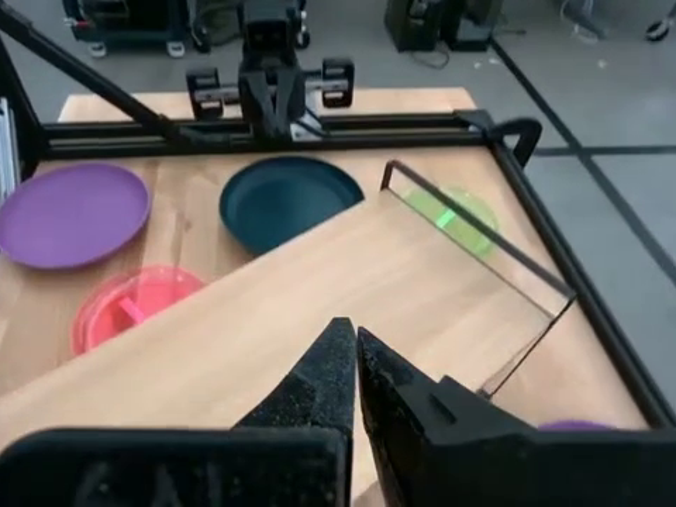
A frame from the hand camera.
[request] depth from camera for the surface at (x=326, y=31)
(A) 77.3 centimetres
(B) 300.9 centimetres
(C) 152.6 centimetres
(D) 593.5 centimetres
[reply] (B) 300.9 centimetres
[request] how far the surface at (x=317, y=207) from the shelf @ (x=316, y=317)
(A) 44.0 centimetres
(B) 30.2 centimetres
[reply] (B) 30.2 centimetres
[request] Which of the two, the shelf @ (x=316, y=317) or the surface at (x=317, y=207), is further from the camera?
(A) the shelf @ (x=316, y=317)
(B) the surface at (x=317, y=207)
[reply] (B) the surface at (x=317, y=207)
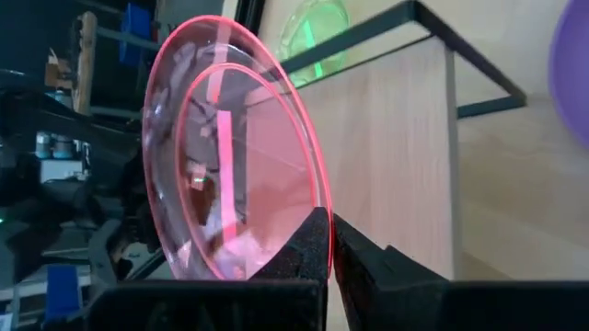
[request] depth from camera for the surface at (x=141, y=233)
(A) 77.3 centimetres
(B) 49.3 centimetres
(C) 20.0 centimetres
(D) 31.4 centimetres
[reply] (D) 31.4 centimetres
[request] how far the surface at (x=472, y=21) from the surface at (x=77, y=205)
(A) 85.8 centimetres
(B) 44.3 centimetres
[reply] (B) 44.3 centimetres
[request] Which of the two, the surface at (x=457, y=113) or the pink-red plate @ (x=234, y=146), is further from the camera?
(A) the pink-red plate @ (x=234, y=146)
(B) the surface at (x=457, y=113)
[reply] (B) the surface at (x=457, y=113)
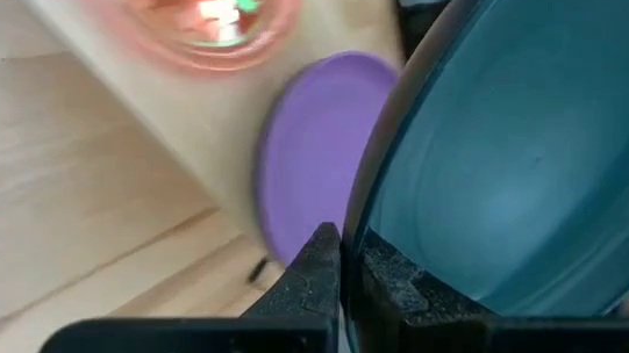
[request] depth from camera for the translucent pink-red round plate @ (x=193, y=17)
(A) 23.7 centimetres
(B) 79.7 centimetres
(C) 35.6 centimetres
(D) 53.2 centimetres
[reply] (A) 23.7 centimetres
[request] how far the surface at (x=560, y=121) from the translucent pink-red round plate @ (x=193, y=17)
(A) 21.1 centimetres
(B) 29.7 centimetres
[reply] (A) 21.1 centimetres
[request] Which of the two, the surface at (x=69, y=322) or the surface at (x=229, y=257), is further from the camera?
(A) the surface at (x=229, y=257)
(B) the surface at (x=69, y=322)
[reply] (A) the surface at (x=229, y=257)
